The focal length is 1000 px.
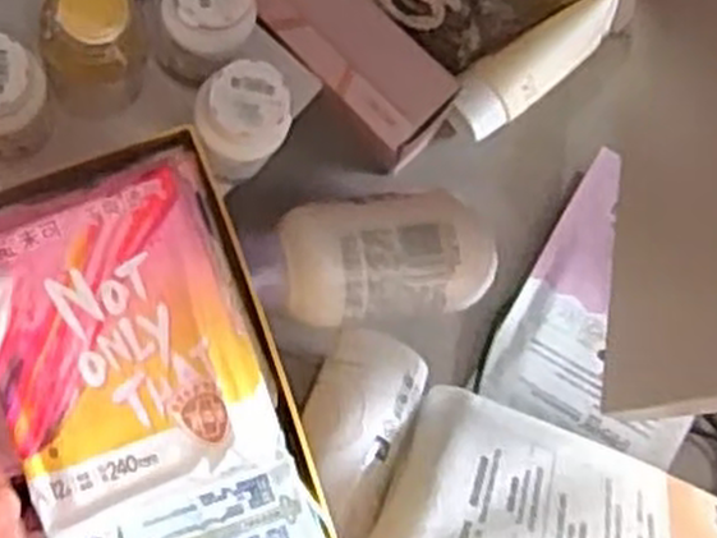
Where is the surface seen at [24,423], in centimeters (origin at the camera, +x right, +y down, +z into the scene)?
(-13.2, 6.1, 38.8)

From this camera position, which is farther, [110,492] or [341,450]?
[341,450]

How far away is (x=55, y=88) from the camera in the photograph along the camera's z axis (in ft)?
1.78

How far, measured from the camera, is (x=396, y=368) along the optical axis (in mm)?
587

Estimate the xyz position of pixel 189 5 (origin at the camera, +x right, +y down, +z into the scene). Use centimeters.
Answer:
(-8.5, -13.2, 48.4)

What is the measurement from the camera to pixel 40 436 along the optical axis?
388 millimetres

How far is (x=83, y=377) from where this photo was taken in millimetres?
386

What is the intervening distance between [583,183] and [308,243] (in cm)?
19.1

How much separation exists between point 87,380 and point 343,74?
0.28m

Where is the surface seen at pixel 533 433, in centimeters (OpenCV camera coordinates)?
(9.2, 8.8, 59.0)

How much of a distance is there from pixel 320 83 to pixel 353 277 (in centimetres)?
12.5

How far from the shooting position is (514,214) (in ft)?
2.25

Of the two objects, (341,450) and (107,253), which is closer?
(107,253)

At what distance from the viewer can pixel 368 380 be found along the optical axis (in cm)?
58.1

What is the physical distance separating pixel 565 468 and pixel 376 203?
17.5 cm

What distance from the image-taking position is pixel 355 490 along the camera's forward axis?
55.6 cm

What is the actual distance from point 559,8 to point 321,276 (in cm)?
23.8

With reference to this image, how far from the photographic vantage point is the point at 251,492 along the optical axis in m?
0.42

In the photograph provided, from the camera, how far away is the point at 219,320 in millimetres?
384

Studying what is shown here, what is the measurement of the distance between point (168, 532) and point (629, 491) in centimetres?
25.6
